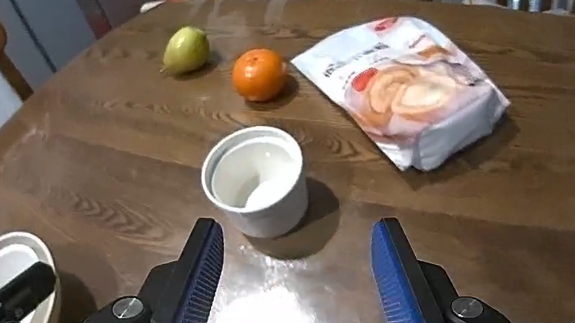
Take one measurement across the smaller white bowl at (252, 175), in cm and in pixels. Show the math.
Actual span ≈ 9.6 cm
Opposite edges: (246, 128), (260, 237)
Span in pixels = √((260 − 246)² + (237 − 128)²) = 110 px
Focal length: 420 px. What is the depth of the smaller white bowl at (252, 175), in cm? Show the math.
Depth = focal length × actual span ÷ span in pixels = 420 × 9.6 ÷ 110 = 36.7 cm
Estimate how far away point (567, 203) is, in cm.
31.1
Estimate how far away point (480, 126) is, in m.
0.355
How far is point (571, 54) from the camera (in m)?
0.433
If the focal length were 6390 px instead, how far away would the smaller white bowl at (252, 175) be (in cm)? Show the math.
Depth = focal length × actual span ÷ span in pixels = 6390 × 9.6 ÷ 110 = 557.7 cm
